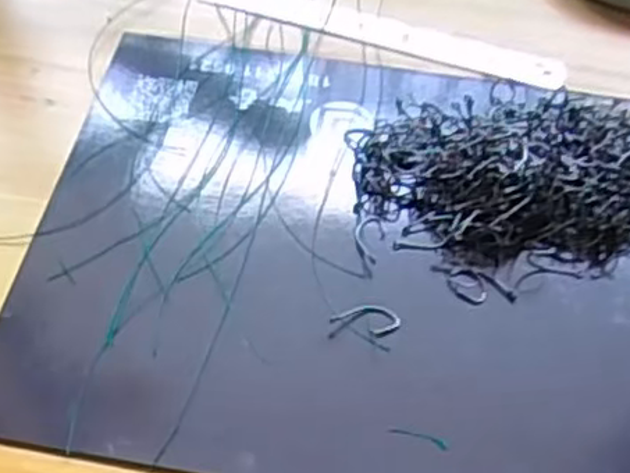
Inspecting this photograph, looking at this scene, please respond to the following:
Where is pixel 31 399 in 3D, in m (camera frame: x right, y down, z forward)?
(-0.095, 0.055, 0.291)

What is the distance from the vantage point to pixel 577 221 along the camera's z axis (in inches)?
13.07

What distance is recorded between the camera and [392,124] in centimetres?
36.8

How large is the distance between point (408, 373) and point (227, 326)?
0.216ft

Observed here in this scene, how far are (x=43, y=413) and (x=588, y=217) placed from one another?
20.8cm

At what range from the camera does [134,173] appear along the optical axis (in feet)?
1.156

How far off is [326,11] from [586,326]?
0.646 ft

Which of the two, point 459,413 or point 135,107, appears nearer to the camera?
point 459,413

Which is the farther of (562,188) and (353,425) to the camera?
(562,188)

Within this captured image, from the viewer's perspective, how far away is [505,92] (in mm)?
378

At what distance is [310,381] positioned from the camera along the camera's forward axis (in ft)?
0.984

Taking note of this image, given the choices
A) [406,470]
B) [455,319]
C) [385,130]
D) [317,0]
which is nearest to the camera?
[406,470]

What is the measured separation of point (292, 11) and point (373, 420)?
213 mm

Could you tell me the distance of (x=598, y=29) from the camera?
0.420m

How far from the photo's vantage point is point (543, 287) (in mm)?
326

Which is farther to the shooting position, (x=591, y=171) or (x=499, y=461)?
(x=591, y=171)

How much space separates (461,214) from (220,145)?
0.104 meters

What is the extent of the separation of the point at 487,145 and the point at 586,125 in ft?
0.144

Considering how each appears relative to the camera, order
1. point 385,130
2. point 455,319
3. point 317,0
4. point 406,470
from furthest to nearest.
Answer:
point 317,0 > point 385,130 > point 455,319 > point 406,470

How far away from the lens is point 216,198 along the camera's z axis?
348mm

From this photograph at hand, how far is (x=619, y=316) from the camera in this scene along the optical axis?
320 mm

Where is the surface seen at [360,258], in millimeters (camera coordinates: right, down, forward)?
(17, 8, 331)

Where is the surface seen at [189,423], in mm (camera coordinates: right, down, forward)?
(-41, 61, 287)
